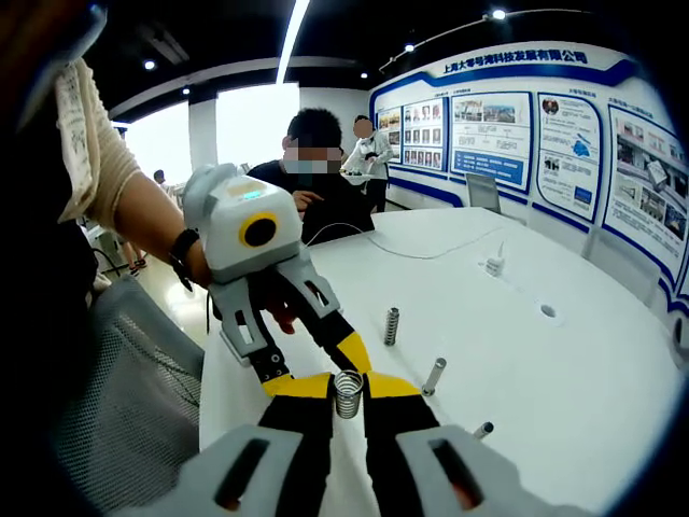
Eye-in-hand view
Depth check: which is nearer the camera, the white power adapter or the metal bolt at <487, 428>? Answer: The metal bolt.
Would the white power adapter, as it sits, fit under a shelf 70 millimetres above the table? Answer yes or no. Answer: Yes.
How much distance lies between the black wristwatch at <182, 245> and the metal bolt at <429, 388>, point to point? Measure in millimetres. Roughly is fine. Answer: 306 millimetres.
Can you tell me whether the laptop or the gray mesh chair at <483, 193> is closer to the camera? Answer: The laptop.
